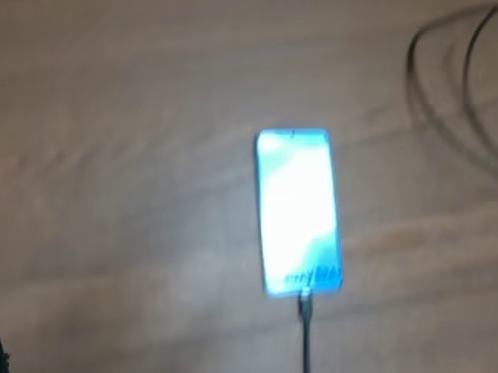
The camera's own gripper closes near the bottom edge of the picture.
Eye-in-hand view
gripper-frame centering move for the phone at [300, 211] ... Right 5.1 cm; down 16.6 cm.
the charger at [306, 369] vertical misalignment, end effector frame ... Down 28.4 cm.
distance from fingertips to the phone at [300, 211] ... 39.4 cm.
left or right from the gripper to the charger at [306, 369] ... Right.
